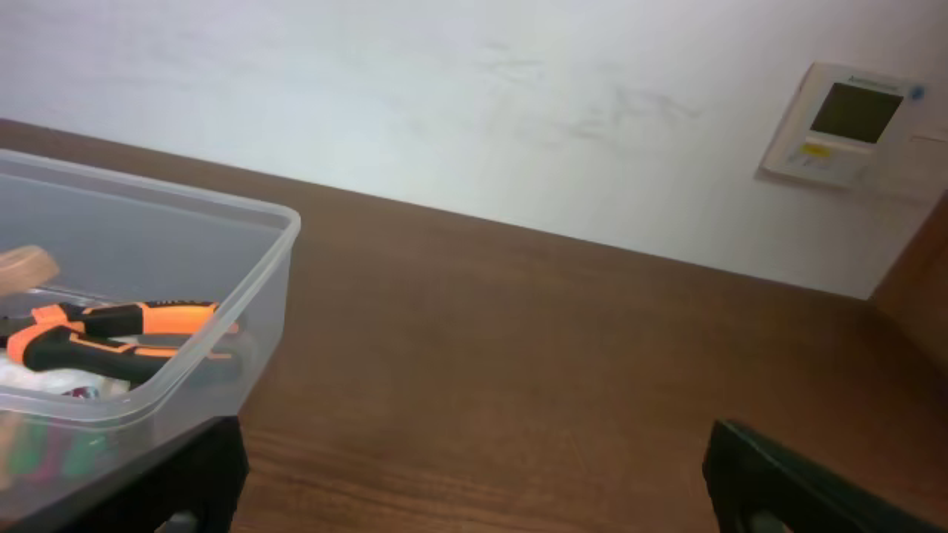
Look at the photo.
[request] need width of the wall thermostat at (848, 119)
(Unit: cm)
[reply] 14.2 centimetres
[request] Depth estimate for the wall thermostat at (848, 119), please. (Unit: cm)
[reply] 53.1 centimetres
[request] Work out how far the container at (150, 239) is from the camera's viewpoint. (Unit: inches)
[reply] 13.0 inches
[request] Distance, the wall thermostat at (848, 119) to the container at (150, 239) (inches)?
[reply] 27.2 inches
